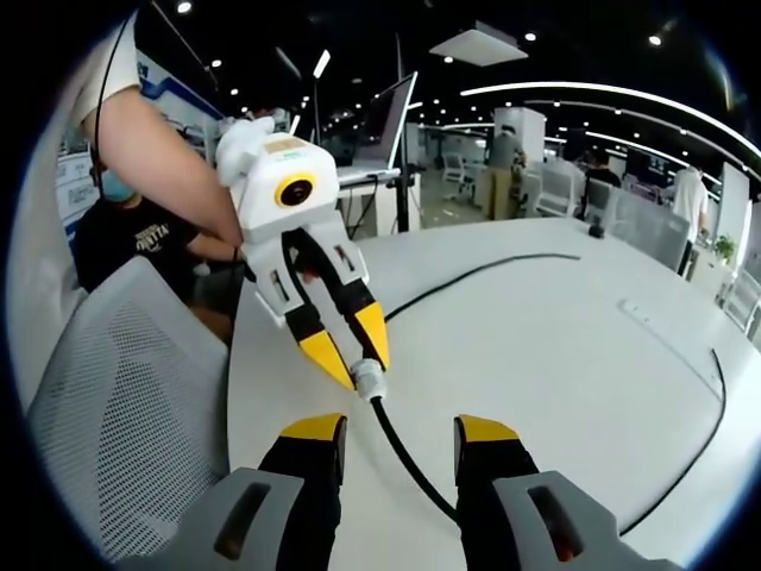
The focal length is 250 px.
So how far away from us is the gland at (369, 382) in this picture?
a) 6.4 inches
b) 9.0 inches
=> a
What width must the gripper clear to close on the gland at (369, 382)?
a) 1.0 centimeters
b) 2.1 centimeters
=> b
